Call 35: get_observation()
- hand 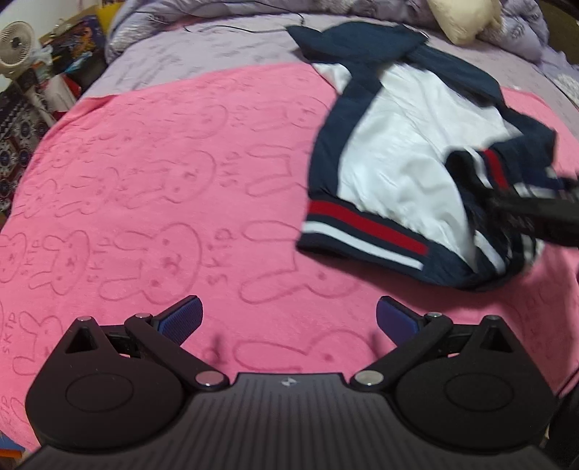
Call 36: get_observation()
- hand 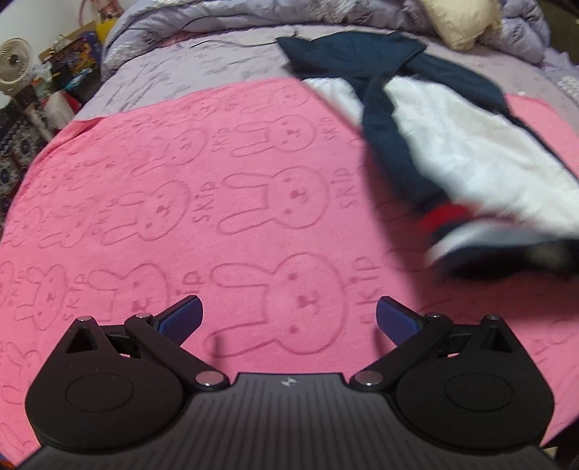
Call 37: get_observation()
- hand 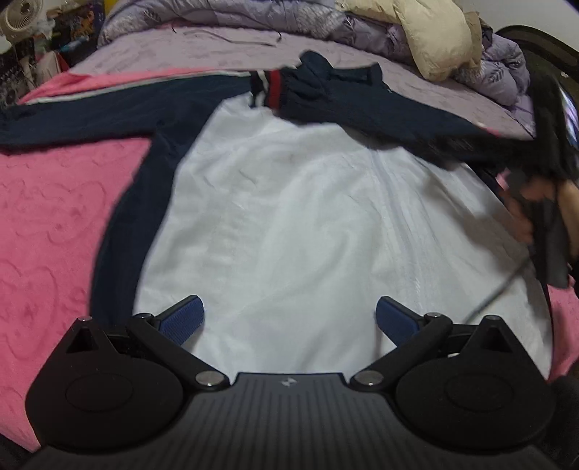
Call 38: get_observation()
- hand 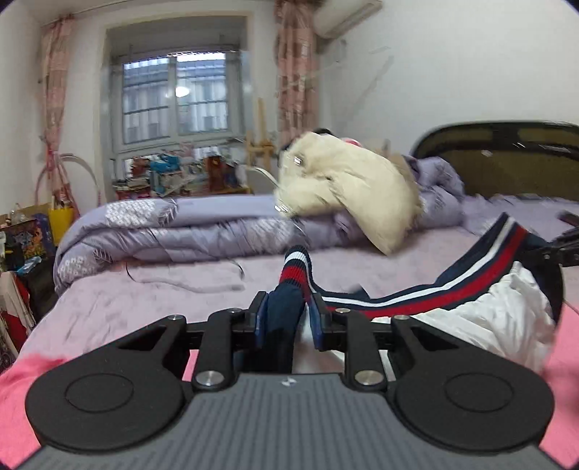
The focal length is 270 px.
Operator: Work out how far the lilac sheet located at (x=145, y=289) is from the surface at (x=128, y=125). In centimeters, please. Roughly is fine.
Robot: 276 cm
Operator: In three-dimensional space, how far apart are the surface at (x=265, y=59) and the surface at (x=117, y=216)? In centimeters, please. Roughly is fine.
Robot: 225 cm
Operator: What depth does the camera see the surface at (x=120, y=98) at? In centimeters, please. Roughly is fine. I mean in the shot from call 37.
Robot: 33 cm
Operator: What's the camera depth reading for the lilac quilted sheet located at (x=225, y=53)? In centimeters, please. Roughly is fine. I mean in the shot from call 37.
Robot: 53 cm
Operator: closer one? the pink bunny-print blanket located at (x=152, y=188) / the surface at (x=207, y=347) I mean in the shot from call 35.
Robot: The surface at (x=207, y=347)
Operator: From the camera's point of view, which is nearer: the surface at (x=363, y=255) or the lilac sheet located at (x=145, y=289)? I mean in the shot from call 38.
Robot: The lilac sheet located at (x=145, y=289)
